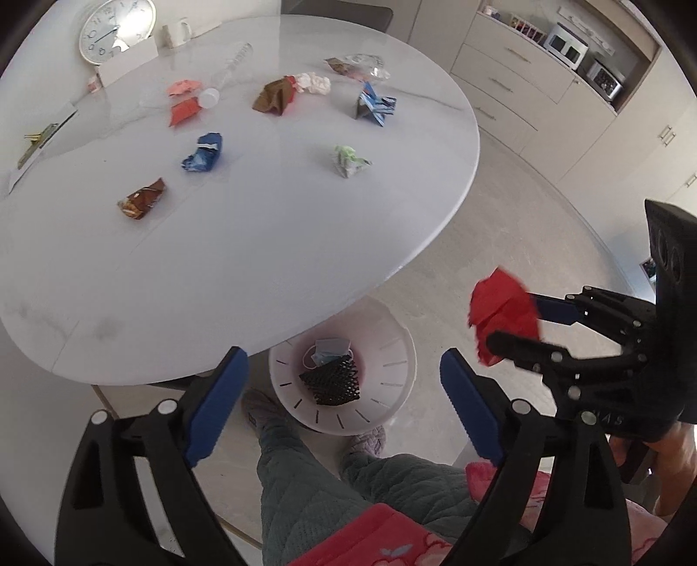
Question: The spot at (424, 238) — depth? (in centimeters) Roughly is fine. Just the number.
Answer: 27

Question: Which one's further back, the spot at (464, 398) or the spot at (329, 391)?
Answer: spot at (329, 391)

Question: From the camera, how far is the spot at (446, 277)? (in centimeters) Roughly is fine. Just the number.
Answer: 112

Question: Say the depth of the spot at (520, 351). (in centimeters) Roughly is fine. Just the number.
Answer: 13

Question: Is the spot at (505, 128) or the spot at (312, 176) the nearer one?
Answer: spot at (312, 176)

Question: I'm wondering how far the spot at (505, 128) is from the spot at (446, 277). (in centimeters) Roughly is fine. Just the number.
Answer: 144

